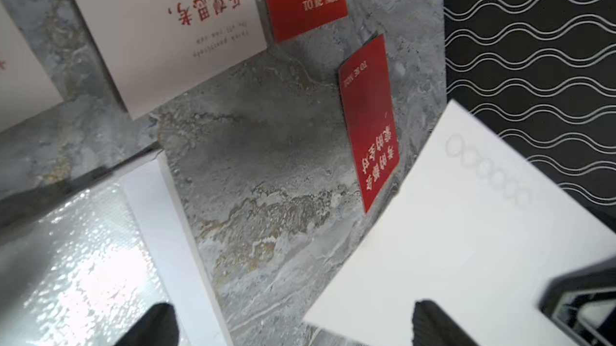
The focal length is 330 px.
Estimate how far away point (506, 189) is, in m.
0.124
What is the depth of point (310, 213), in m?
0.245
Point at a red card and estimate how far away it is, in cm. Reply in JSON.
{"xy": [361, 74], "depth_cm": 30.0}
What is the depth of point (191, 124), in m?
0.160
